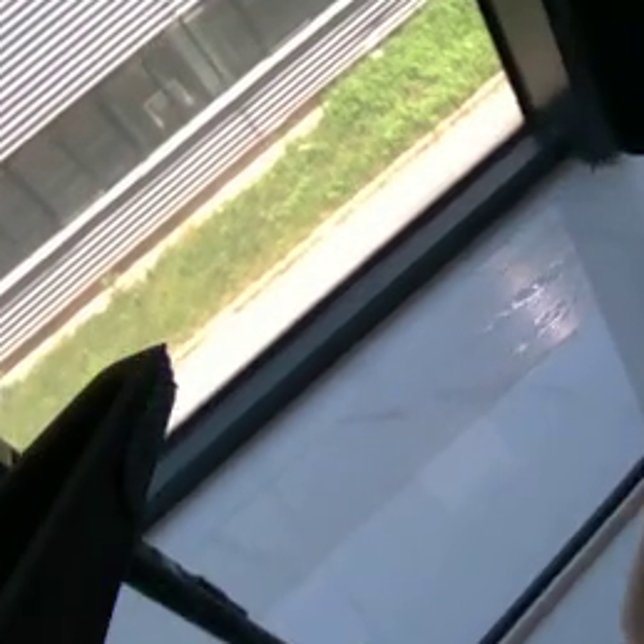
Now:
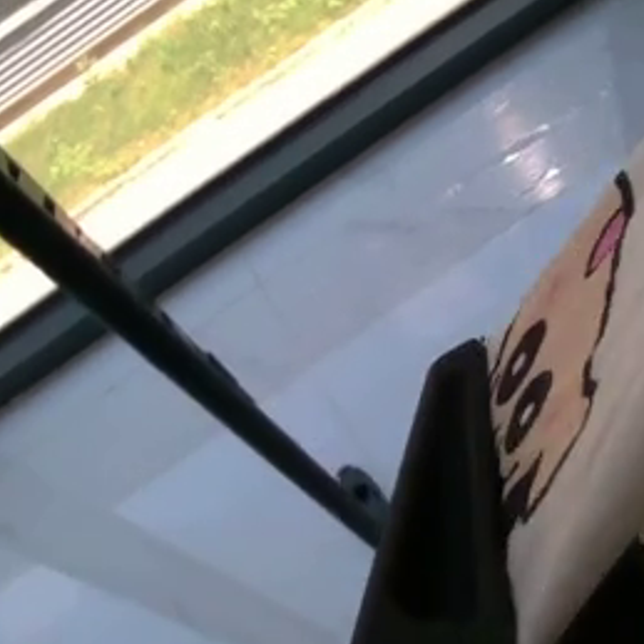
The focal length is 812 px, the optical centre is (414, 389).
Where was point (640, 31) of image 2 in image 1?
[580, 214]
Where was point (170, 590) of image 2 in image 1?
out of view
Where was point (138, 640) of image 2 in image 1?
out of view
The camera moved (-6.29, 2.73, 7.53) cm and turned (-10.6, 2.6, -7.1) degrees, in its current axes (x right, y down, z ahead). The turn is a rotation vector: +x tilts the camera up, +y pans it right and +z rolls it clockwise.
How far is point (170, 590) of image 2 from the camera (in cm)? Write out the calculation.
Same point in image 1: out of view, so can't triangulate
Estimated depth: about 87.3 cm
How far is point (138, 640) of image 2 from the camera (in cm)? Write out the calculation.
Same point in image 1: out of view, so can't triangulate
Estimated depth: about 85.6 cm
